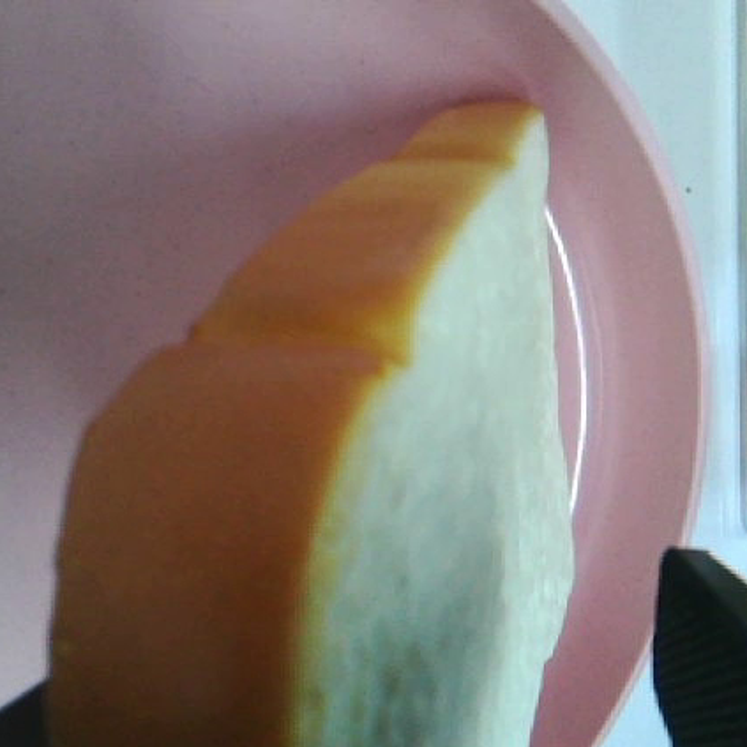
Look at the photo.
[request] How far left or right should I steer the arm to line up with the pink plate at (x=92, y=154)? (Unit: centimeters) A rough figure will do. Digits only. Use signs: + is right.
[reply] -5
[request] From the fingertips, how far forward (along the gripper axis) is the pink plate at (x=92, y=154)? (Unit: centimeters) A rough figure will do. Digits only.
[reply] 4
